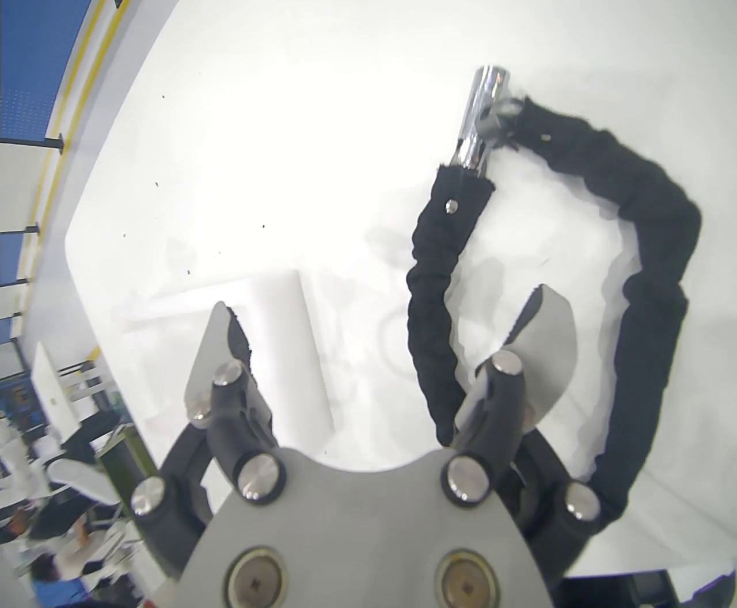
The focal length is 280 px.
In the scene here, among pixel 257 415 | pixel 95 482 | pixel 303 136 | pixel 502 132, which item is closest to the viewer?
pixel 257 415

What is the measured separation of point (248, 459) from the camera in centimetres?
6.3

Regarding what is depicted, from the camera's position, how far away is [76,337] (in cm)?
255.4

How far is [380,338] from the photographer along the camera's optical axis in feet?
0.695

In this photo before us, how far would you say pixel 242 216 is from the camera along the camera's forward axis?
0.249 m

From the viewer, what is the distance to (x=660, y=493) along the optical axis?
0.484 feet

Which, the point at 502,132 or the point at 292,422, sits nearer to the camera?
the point at 502,132

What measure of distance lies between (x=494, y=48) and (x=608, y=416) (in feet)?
0.718

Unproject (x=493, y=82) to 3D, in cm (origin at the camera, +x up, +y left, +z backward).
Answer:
(11.3, -6.6, -14.0)

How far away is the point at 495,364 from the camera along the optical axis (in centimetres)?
8.0

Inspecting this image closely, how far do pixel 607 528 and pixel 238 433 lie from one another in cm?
24.4

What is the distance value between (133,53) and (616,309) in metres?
2.488

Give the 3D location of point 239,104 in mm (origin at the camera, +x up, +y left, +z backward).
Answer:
(162, 110, -226)

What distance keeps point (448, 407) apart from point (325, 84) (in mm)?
238

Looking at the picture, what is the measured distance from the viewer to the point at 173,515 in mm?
60

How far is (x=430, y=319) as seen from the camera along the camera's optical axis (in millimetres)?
169

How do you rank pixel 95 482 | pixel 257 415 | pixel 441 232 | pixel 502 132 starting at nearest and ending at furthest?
pixel 257 415
pixel 502 132
pixel 441 232
pixel 95 482

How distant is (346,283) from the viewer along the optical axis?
0.705 feet

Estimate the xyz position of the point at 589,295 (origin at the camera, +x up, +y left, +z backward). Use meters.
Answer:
(0.000, -0.122, -0.148)

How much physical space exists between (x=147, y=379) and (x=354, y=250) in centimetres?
39.3

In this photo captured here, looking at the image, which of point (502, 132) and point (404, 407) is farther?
point (404, 407)

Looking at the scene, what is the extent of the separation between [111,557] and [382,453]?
4.062 metres

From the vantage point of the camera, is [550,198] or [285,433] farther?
[285,433]
